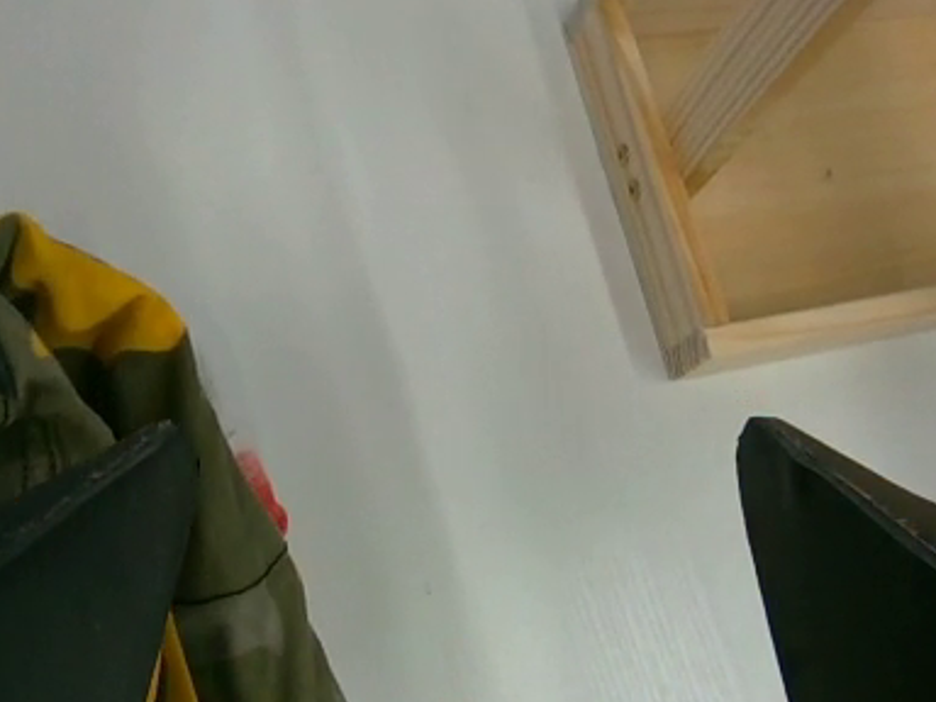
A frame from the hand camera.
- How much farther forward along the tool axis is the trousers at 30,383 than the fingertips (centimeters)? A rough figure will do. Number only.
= 3
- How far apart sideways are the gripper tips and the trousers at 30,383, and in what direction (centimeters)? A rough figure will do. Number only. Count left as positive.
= +8
